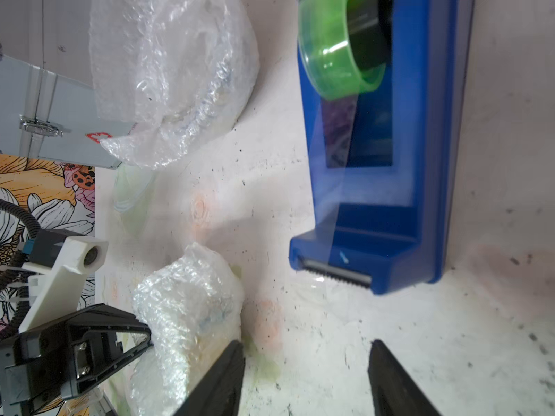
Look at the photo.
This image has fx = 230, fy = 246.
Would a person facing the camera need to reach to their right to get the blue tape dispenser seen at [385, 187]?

No

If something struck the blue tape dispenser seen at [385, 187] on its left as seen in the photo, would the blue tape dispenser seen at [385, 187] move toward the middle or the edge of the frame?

The edge

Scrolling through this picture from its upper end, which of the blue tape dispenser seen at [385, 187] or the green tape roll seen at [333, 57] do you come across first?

The green tape roll

